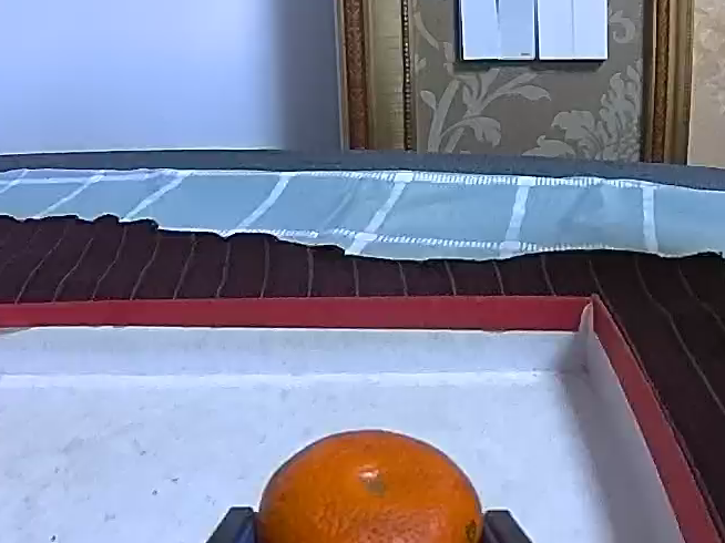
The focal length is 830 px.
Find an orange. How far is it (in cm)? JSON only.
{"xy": [367, 520], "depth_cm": 12.6}
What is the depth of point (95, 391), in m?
0.346
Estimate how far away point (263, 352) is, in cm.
35.0
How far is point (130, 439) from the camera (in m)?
0.313
